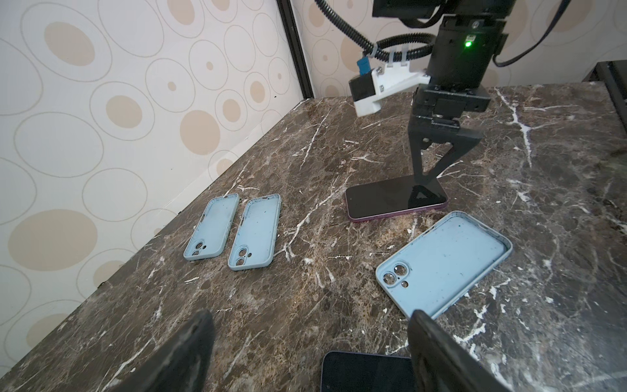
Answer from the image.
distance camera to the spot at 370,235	323 mm
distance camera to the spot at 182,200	557 mm
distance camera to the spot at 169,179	528 mm
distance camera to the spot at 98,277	445 mm
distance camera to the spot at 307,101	764 mm
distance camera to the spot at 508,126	394 mm
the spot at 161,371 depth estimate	63 mm
